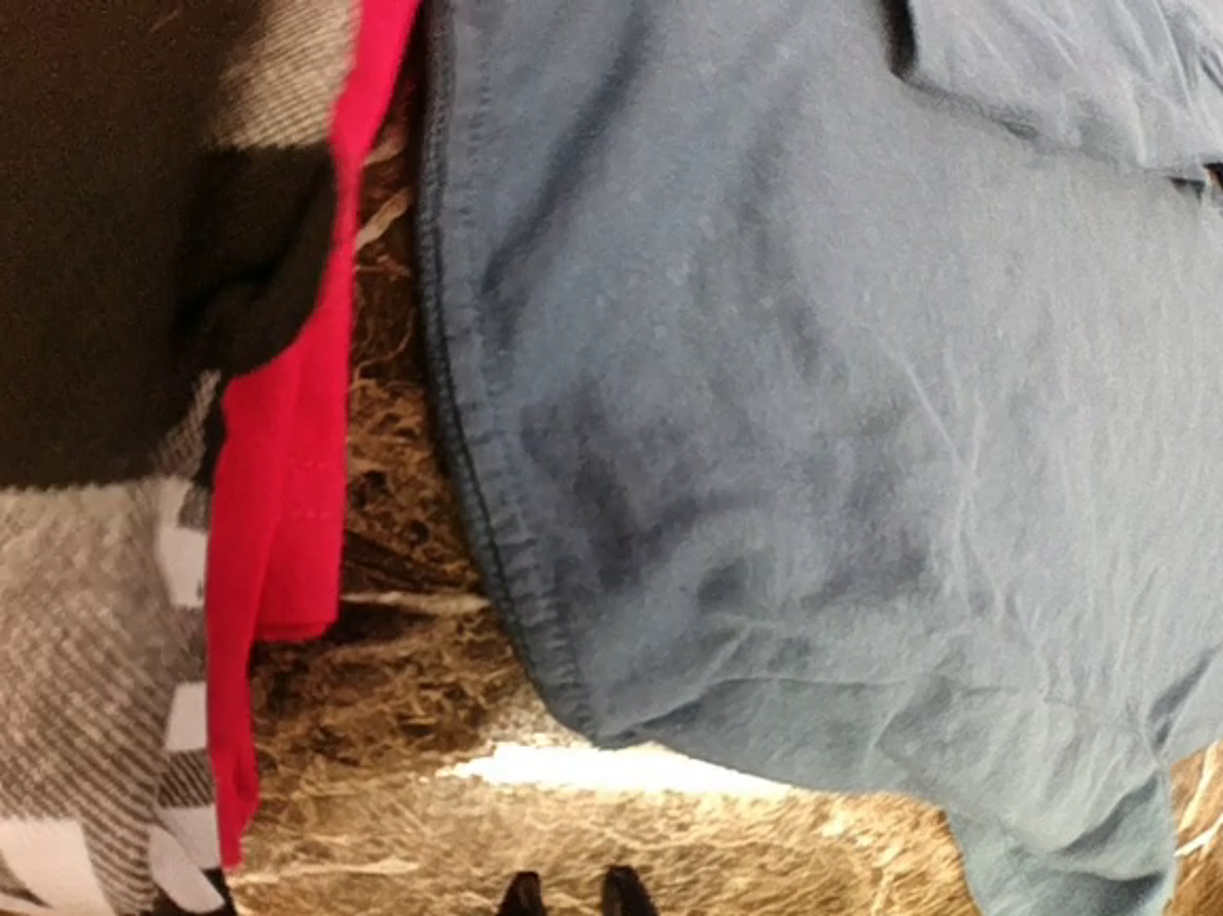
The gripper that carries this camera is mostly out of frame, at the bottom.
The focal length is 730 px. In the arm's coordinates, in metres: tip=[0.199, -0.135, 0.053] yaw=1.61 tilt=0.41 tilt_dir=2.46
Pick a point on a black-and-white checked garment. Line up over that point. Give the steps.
Black-and-white checked garment: at (26, 639)
Where the gripper would land: (510, 767)
Error right in the image ≈ -0.046 m
Error up in the image ≈ 0.054 m
Image right, in the arm's axes = (cos(yaw), sin(yaw)) = (cos(1.61), sin(1.61)) = (-0.039, 0.999)
Image up, in the arm's axes = (-sin(yaw), cos(yaw)) = (-0.999, -0.039)
Move = error right · image right + error up · image up = -0.046 · (-0.039, 0.999) + 0.054 · (-0.999, -0.039) = (-0.052, -0.048) m
Goal = tip + move = (0.199, -0.135) + (-0.052, -0.048) = (0.147, -0.183) m
Distance to move = √((-0.052)² + (-0.048)²) = 0.071 m
Already lined up (within 0.02 m)? 0.071 ≥ 0.02, so no
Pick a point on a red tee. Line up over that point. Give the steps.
Red tee: at (282, 469)
Where the gripper would land: (510, 767)
Error right in the image ≈ -0.034 m
Error up in the image ≈ 0.060 m
Image right, in the arm's axes = (cos(yaw), sin(yaw)) = (cos(1.61), sin(1.61)) = (-0.039, 0.999)
Image up, in the arm's axes = (-sin(yaw), cos(yaw)) = (-0.999, -0.039)
Move = error right · image right + error up · image up = -0.034 · (-0.039, 0.999) + 0.060 · (-0.999, -0.039) = (-0.059, -0.036) m
Goal = tip + move = (0.199, -0.135) + (-0.059, -0.036) = (0.140, -0.171) m
Distance to move = √((-0.059)² + (-0.036)²) = 0.069 m
Already lined up (within 0.02 m)? 0.069 ≥ 0.02, so no
